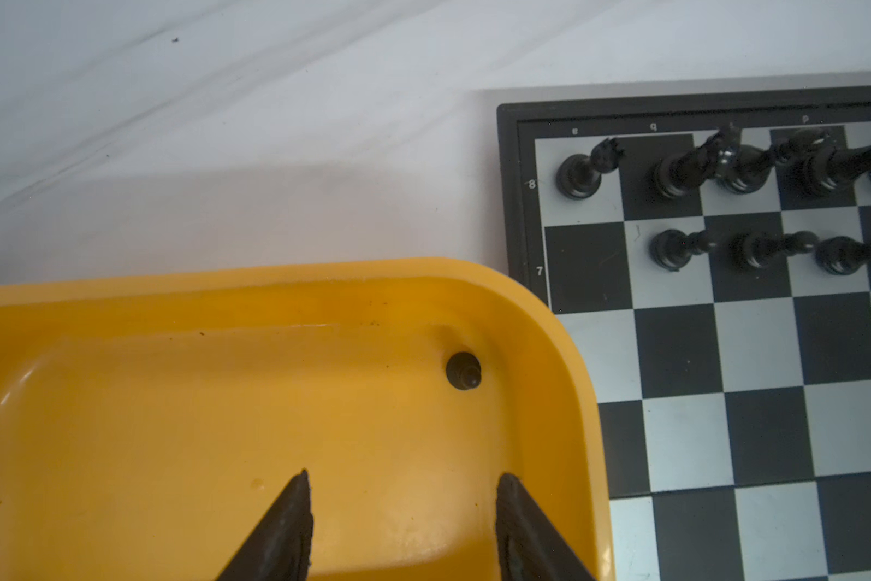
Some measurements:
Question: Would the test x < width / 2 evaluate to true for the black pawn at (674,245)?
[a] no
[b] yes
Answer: a

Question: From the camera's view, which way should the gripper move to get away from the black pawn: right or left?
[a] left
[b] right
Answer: a

